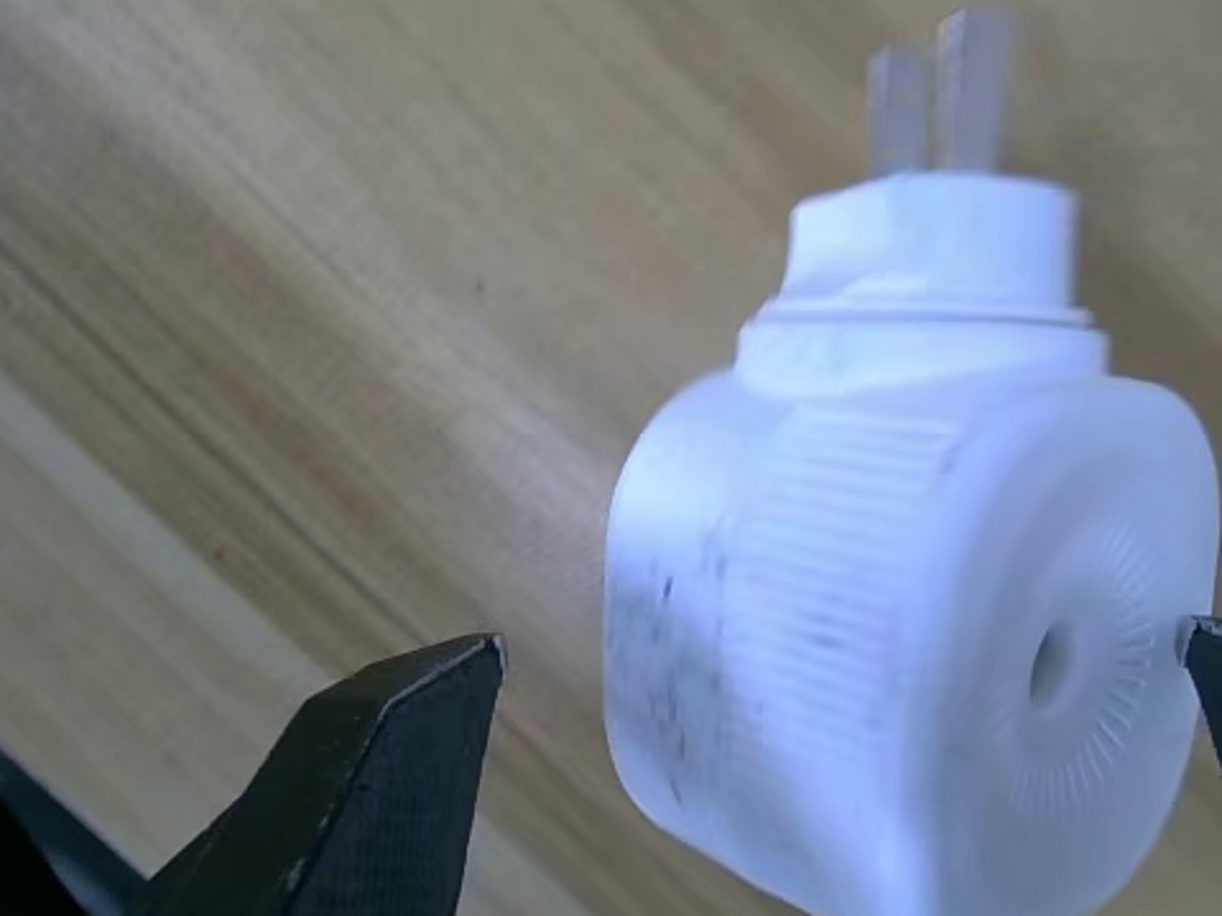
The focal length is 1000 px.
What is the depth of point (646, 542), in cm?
9.7
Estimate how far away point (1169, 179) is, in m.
0.118
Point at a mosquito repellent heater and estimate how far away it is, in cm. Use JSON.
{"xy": [904, 659], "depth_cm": 8.0}
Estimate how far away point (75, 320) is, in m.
0.144
